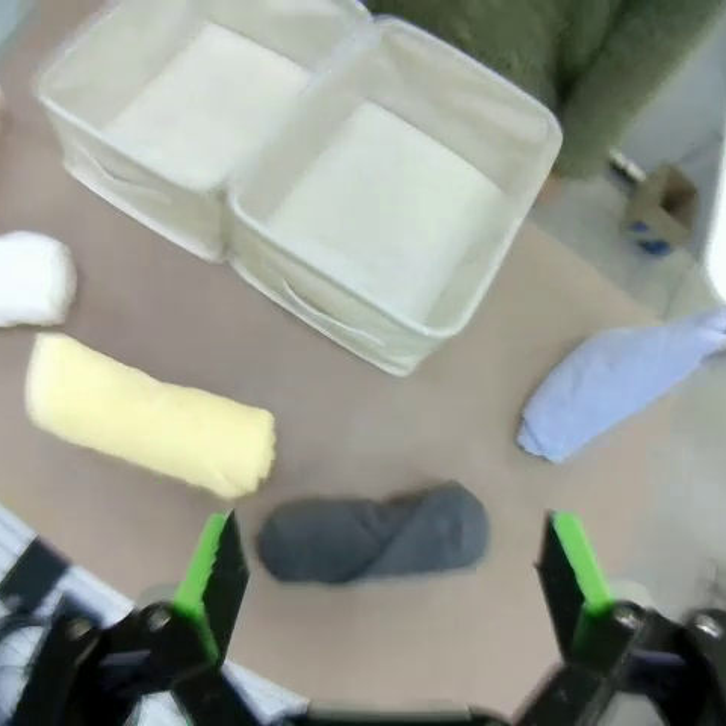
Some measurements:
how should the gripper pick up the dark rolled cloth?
grip it gently across the middle so it doesn't unroll.
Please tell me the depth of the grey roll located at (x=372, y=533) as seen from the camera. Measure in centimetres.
45.2 cm
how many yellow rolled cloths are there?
just one
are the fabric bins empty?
yes, they look empty
